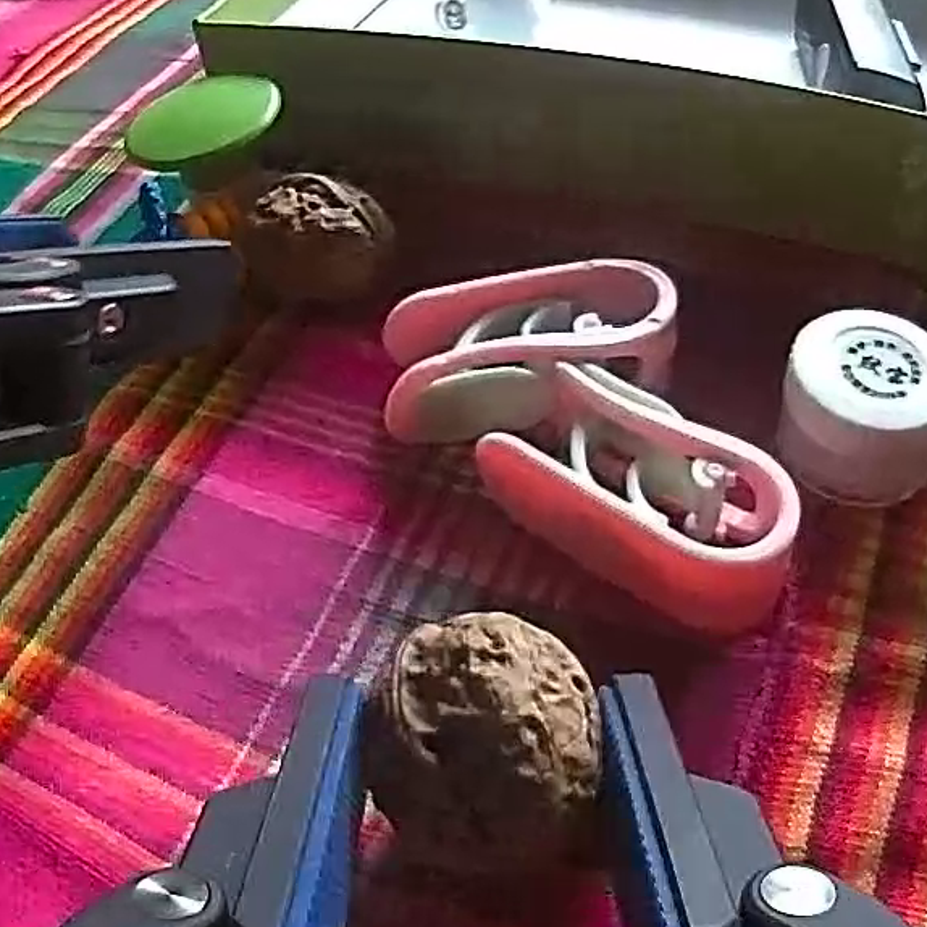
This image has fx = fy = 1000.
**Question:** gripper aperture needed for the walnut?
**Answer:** It measures about 2.6 centimetres.

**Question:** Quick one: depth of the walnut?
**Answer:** The camera is 10.3 centimetres from the walnut.

